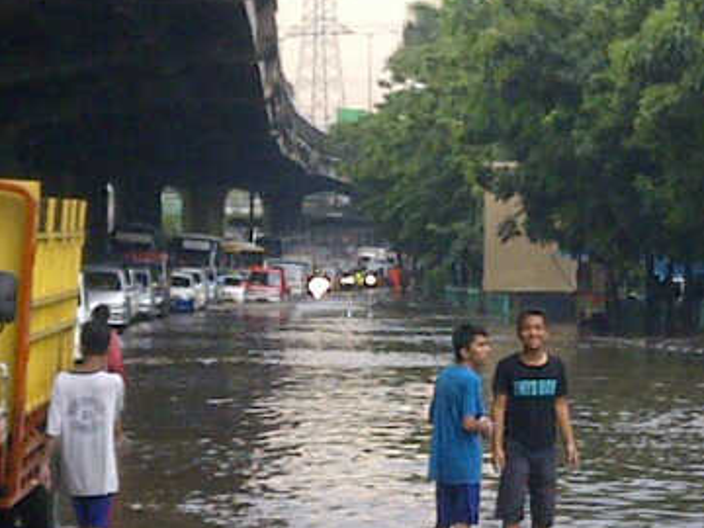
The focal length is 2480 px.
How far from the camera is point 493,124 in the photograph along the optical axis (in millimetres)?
67417

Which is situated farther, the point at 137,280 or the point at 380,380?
the point at 137,280

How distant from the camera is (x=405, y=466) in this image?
2227cm

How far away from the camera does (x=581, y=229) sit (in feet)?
218

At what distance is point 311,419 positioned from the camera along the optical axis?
94.2 feet

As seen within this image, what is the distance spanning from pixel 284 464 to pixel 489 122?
45619mm

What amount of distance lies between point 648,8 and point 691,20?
4.34 m

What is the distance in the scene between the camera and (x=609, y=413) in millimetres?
30125

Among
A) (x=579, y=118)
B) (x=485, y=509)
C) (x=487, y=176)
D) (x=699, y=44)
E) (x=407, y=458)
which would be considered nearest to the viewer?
(x=485, y=509)

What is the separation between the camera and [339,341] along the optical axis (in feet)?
189

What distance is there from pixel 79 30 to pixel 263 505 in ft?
130

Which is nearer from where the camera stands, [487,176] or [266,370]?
[266,370]

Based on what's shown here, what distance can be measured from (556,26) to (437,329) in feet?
35.9

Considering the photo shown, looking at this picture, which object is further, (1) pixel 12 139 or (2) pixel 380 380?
(1) pixel 12 139

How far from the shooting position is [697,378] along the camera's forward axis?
39.4 metres

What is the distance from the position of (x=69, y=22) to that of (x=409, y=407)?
1081 inches

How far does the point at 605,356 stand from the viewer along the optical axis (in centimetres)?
4935

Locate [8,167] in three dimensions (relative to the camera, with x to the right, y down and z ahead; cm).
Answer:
(-1055, -298, 7660)

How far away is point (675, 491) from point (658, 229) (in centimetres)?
4419

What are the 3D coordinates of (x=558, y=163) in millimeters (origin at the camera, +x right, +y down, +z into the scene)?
(5287, -2582, 63332)

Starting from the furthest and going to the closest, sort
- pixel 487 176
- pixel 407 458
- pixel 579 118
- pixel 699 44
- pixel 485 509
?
pixel 487 176, pixel 579 118, pixel 699 44, pixel 407 458, pixel 485 509

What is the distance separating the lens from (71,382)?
13.5 metres

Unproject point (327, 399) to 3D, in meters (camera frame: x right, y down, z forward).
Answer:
(-0.32, 1.79, 32.71)
